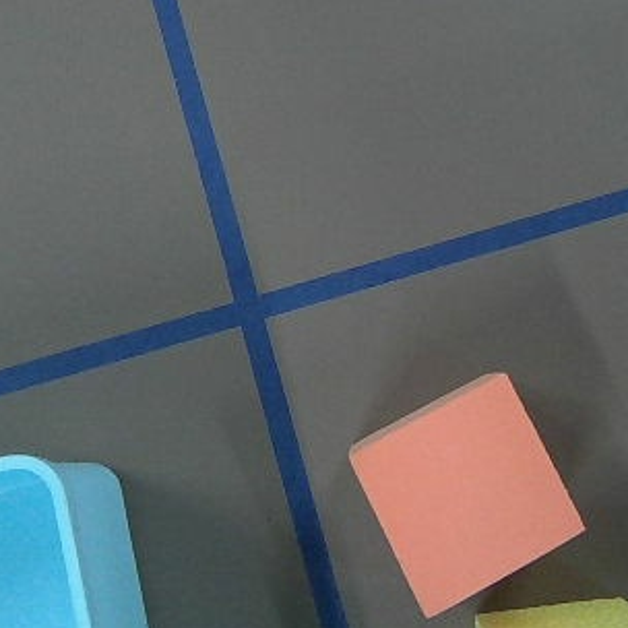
What would you say the width of the orange cube at [469, 500] is?
Answer: 61 mm
Depth of the orange cube at [469, 500] from the viewer?
Answer: 330 mm
